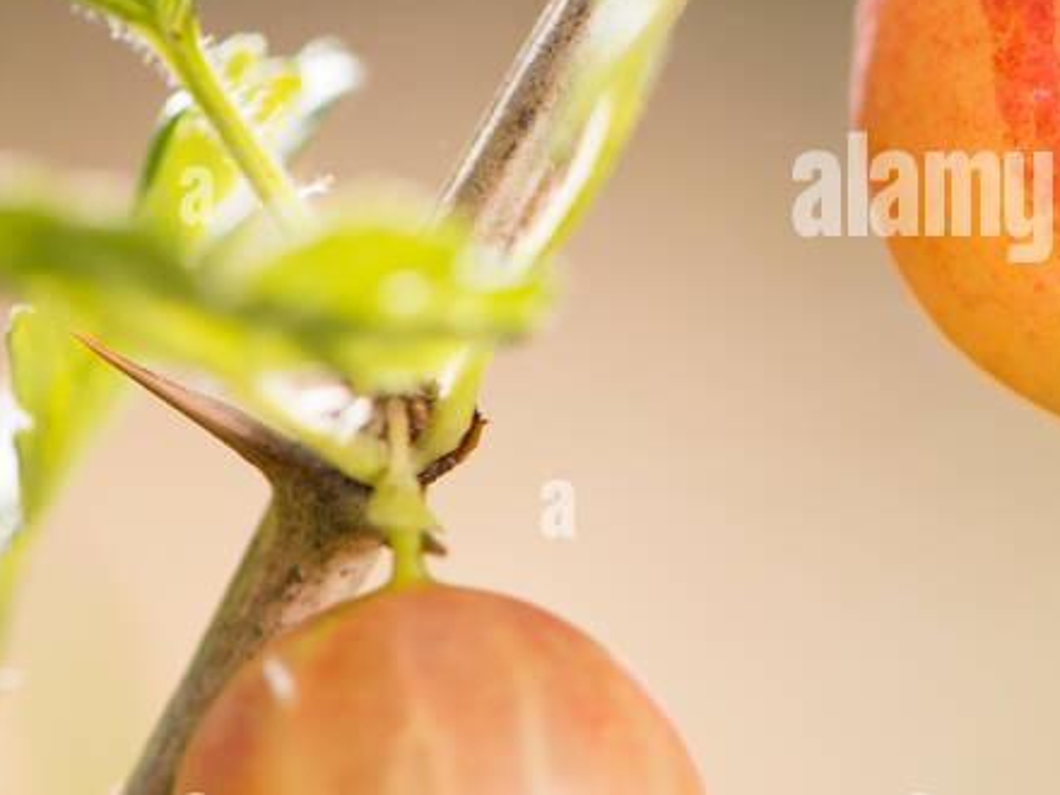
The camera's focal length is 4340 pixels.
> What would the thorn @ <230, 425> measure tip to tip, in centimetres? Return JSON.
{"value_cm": 1.0}
